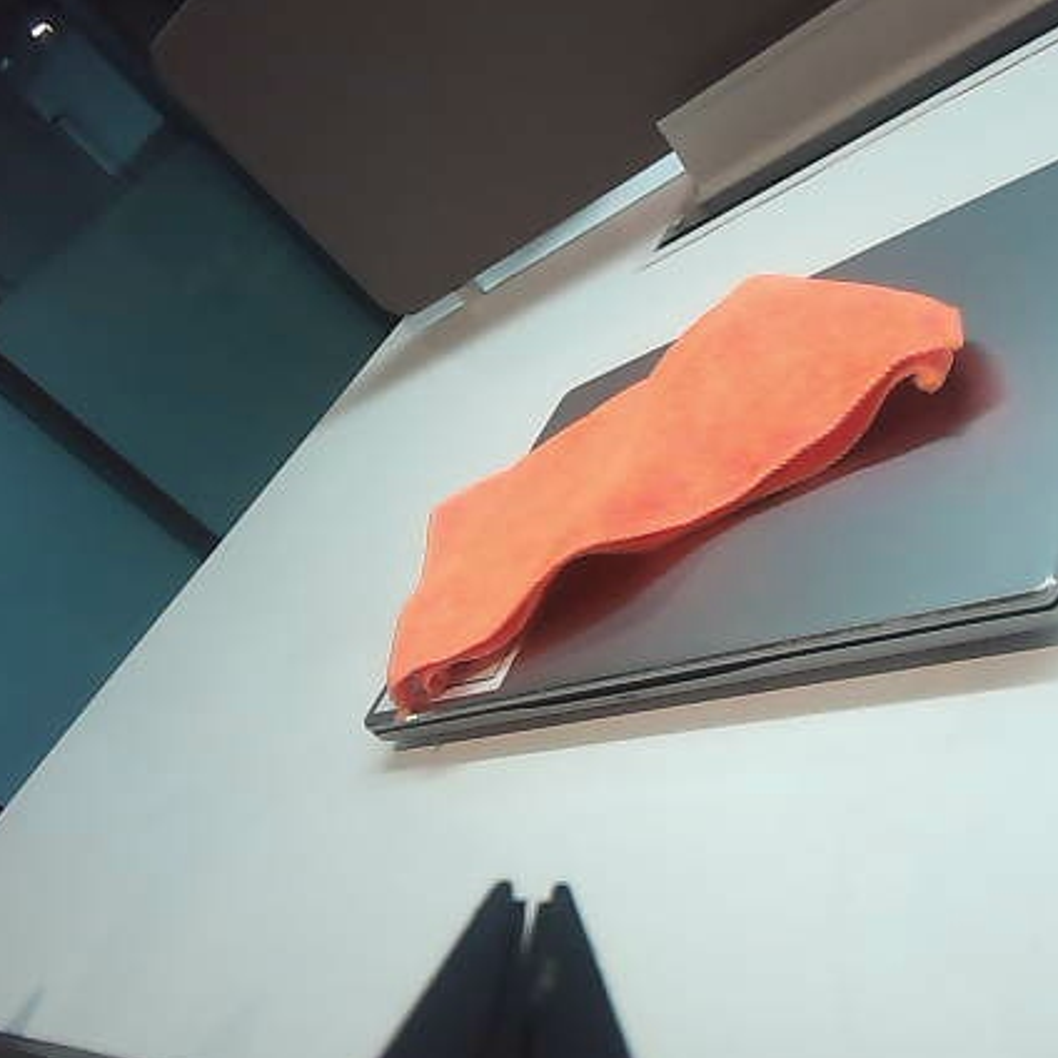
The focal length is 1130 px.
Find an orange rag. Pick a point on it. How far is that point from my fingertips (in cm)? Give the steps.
Where the fingertips would meet: pixel (534, 932), depth: about 9.6 cm
Orange rag: pixel (779, 380), depth: about 41.5 cm
Forward = object depth - fingertip depth = 41.5 - 9.6 = 31.9 cm
Right of the fingertips: about 6.0 cm
Down from the fingertips: about -7.7 cm
Total distance = sqrt(forward^2 + right^2 + down^2) = sqrt(31.9^2 + 6.0^2 + (-7.7)^2) = 33.4 cm
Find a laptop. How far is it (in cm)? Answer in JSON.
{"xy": [944, 542], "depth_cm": 31.9}
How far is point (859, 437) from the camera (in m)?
0.381
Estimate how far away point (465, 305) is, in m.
1.108
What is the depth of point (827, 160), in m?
0.696
